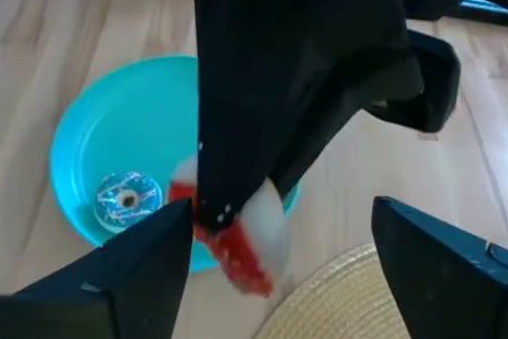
the donut seen at <234, 251> lateral position vs fingertips: 1.6 centimetres left.
tool-frame up/down offset to the donut seen at <234, 251>: 0.4 centimetres down.
